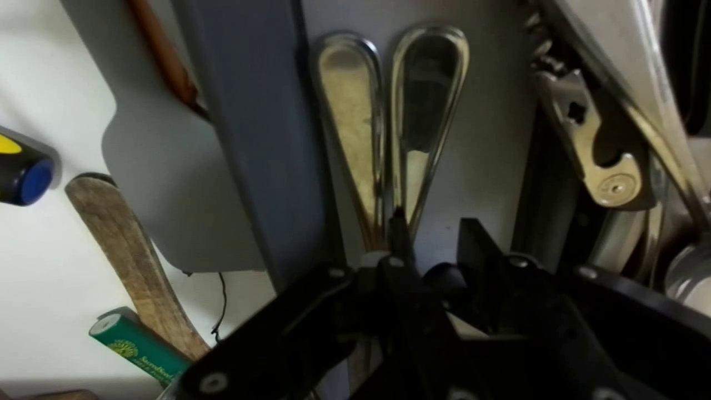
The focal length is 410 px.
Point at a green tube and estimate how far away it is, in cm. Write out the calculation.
Location: (141, 347)
Endpoints: (130, 361), (150, 332)
Size in pixels = √((150 − 130)² + (361 − 332)²) = 35 px
Physical size ≈ 2.1 cm
Depth = focal length × physical size / size in pixels = 410 × 2.1 / 35 = 24.6 cm
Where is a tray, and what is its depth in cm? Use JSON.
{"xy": [272, 139], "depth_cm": 12.9}
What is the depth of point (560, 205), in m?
0.171
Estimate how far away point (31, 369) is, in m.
0.286
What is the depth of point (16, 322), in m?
0.254
